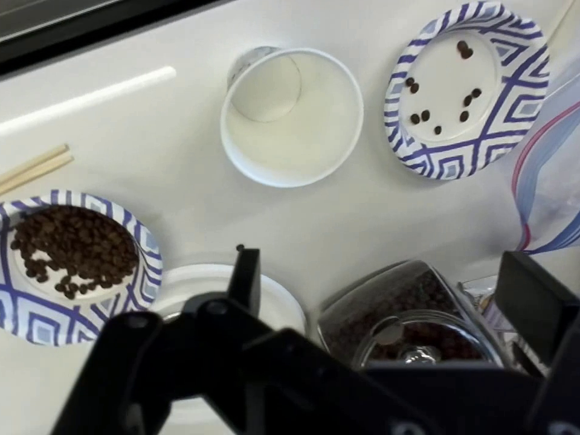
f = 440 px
Input: Which way, left or right, should the similar bowl @ <514, 114> be dragged across the image to reach the patterned paper bowl @ <35, 315>?
(A) right
(B) left
Output: B
Input: Compared to the paper cup, is the patterned paper bowl @ <35, 315> more to the left or to the right in this photo?
(A) right
(B) left
Output: B
Input: Is the gripper opening of 10 in too narrow to fit around the paper cup?
(A) No
(B) Yes
Output: A
Input: Which direction on screen, down or up, brings the patterned paper bowl @ <35, 315> to the similar bowl @ <514, 114>?
(A) down
(B) up
Output: B
Input: The patterned paper bowl @ <35, 315> stays where it is. Does the paper cup need to move up or down in the image to get there?
(A) down
(B) up
Output: A
